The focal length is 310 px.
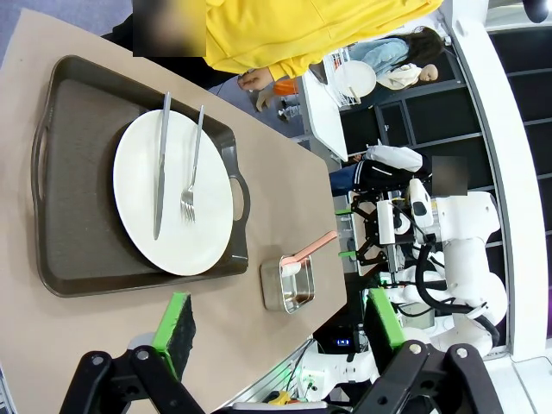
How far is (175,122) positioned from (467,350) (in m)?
0.480

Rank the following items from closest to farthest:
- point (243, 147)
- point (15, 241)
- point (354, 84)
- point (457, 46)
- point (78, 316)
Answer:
point (15, 241), point (78, 316), point (243, 147), point (354, 84), point (457, 46)

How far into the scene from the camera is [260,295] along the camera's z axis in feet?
2.139

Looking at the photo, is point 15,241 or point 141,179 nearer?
point 15,241

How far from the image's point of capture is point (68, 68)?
11.92 inches

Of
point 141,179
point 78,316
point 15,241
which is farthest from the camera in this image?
point 141,179

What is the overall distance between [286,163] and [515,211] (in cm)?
358.0

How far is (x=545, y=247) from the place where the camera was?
2816mm

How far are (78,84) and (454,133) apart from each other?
4.188 meters

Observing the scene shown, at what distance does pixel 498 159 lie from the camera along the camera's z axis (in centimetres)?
309.0

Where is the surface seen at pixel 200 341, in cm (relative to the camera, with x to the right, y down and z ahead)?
(-12.0, 20.7, 46.3)

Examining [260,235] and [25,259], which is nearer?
[25,259]

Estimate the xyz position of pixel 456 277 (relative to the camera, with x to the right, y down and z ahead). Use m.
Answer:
(0.355, 0.128, 0.534)

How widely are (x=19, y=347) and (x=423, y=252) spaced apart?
648mm

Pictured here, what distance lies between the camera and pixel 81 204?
32.4 cm

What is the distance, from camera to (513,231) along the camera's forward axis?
9.971 ft

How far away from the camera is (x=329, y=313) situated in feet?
3.307

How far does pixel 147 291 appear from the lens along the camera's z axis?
39.2 centimetres

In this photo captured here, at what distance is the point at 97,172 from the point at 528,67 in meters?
4.665

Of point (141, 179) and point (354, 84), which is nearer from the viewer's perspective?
point (141, 179)

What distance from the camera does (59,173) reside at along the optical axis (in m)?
0.300

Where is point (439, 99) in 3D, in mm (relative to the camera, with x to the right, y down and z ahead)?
(2173, -1483, 3572)

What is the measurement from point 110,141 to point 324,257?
0.820m
